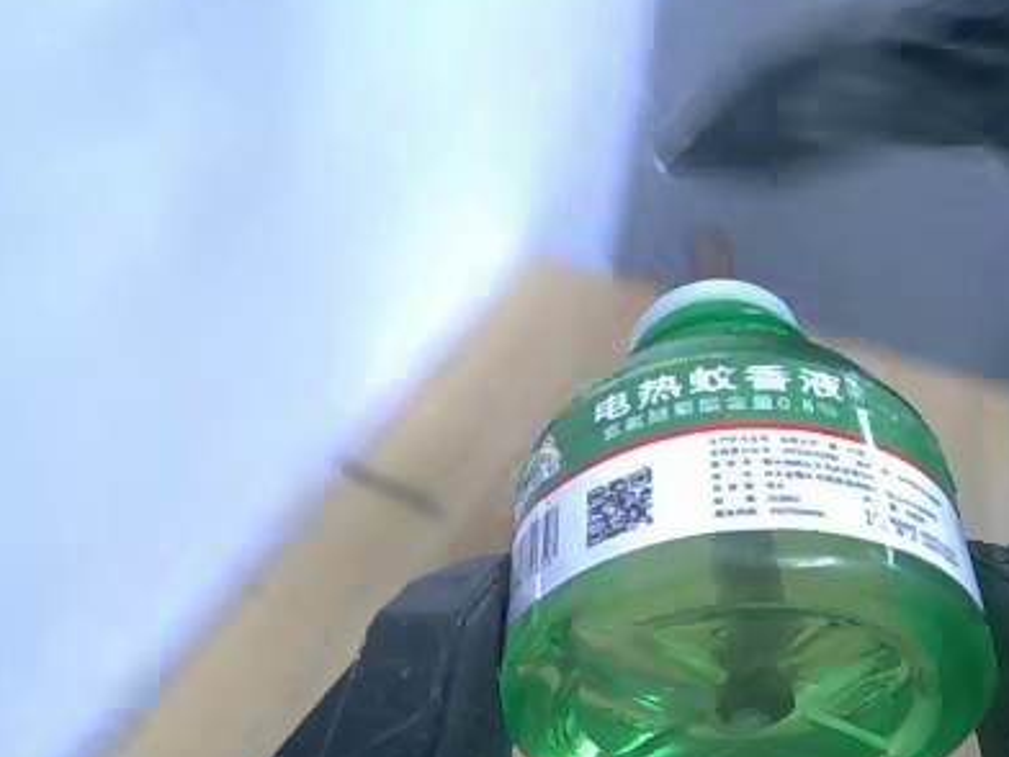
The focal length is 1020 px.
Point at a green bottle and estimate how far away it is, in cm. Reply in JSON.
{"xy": [747, 637], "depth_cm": 7.9}
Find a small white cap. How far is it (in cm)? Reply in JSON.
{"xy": [714, 289], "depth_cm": 11.4}
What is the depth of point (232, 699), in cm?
33.5
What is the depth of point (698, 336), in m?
0.094
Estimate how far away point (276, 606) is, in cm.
36.8
